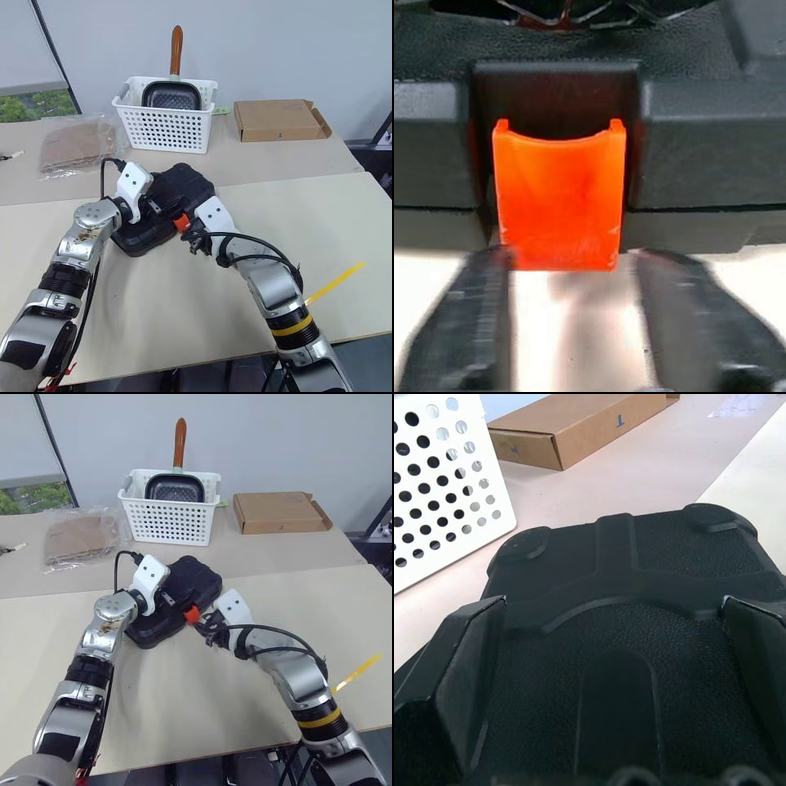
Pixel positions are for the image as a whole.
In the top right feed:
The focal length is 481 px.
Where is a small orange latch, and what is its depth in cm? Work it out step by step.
Position in the image: (558, 196)
Edges: (495, 194), (623, 194)
Size in the image = 623 - 495 = 128 px
Real size ~ 2.8 cm
Depth = focal length * real size / size in the image = 481 * 2.8 / 128 = 10.5 cm
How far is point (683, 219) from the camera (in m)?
0.116
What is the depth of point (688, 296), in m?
0.080
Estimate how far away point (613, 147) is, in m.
0.097
